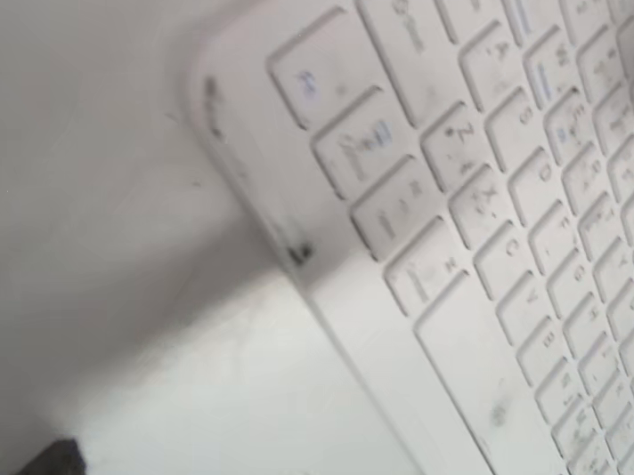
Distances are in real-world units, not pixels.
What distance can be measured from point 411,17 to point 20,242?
78mm

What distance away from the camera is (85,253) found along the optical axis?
0.10 m

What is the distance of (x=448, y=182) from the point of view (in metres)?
0.13

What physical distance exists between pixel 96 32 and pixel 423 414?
109 mm

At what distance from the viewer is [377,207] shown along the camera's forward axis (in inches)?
4.95

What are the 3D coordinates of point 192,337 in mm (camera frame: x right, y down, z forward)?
(-21, 16, 114)

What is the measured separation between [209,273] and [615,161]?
0.12 m

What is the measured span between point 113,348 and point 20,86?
4.3cm

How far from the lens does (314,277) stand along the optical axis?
0.12 metres

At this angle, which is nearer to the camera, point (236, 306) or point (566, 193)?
point (236, 306)

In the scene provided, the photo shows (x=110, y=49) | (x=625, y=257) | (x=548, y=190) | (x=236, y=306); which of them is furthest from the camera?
(x=625, y=257)

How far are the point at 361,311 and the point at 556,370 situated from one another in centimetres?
7.8

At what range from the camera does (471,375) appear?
6.15 inches

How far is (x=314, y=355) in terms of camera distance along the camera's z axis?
0.425 ft

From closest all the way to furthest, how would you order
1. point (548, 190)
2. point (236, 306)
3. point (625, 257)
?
point (236, 306), point (548, 190), point (625, 257)

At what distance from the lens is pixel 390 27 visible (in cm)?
11.3

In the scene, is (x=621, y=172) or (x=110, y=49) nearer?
(x=110, y=49)

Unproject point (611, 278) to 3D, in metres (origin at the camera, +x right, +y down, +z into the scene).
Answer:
(0.091, 0.011, 0.178)

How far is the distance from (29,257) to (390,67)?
70mm

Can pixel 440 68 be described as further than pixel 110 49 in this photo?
Yes

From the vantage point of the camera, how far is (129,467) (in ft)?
0.38

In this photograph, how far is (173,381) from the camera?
11.5 cm

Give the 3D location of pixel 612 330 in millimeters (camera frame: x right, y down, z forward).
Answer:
(94, 27, 187)
